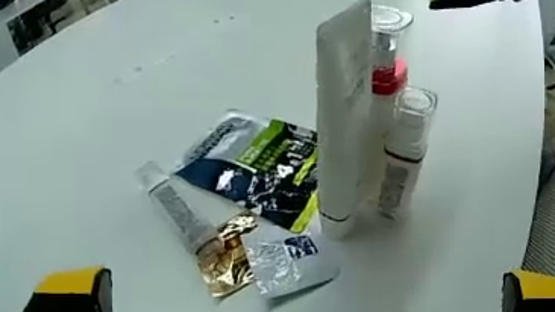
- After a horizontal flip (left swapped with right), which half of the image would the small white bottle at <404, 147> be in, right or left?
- left
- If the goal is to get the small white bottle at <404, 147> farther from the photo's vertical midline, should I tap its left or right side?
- left
